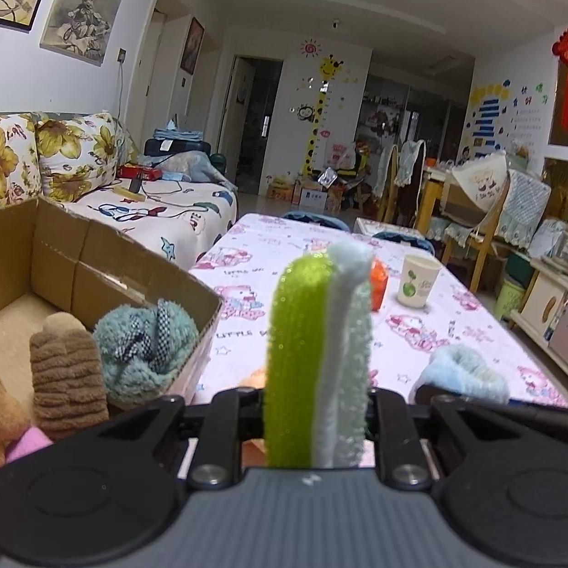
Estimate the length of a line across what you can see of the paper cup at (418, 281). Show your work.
Actual size: about 5.2 cm
Endpoints: (400, 278), (433, 285)
Size in pixels = sqrt((433 - 400)^2 + (285 - 278)^2) = 34 px
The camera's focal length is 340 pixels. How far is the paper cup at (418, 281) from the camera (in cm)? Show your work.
Distance = focal length * actual size / size in pixels = 340 * 5.2 / 34 = 52.0 cm
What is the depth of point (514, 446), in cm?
6.2
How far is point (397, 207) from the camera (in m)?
2.145
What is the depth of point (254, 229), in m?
0.751
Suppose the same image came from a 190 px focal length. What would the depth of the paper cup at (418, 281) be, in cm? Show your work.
Distance = focal length * actual size / size in pixels = 190 * 5.2 / 34 = 29.1 cm
